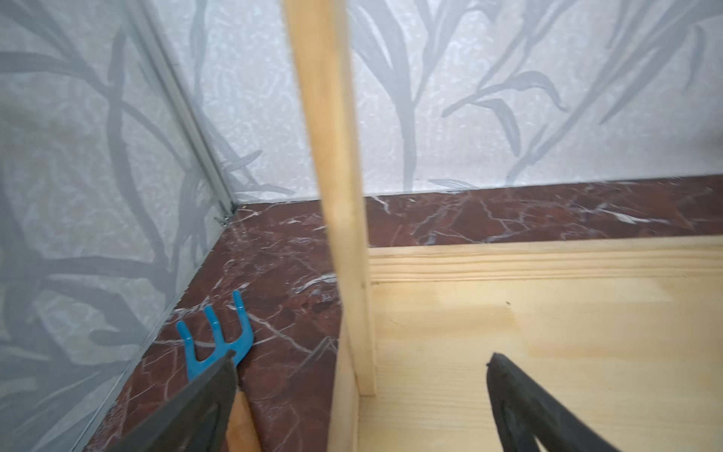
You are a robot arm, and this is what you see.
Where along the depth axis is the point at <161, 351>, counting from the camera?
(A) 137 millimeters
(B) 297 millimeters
(B)
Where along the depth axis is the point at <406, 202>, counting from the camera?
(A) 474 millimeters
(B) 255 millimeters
(A)
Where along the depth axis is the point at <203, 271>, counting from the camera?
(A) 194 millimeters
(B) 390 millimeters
(B)
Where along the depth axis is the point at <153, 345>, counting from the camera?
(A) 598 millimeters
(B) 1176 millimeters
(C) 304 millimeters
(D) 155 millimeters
(C)
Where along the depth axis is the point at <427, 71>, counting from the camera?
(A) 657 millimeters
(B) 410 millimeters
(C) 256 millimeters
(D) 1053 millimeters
(B)
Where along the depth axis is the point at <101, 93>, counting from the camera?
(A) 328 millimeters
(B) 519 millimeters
(A)
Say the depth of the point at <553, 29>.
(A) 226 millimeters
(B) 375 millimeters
(B)
